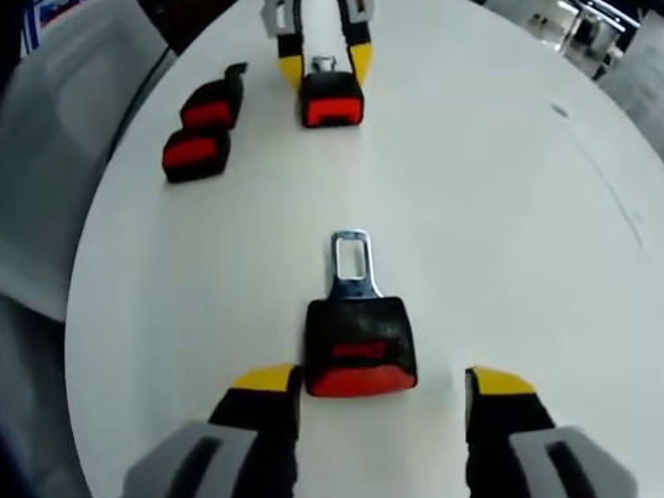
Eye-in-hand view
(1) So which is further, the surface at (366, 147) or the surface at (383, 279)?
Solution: Measured from the camera, the farther of the surface at (366, 147) and the surface at (383, 279) is the surface at (366, 147).
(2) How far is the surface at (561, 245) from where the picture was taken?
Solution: The z-distance from the camera to the surface at (561, 245) is 6.6 inches.
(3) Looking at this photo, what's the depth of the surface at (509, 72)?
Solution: The distance between the lens and the surface at (509, 72) is 13.2 inches.
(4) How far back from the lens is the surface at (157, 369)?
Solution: The camera depth at the surface at (157, 369) is 5.0 inches.
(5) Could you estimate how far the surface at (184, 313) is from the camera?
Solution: The surface at (184, 313) has a depth from the camera of 5.7 inches.
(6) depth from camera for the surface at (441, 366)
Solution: The camera is separated from the surface at (441, 366) by 5.2 inches.
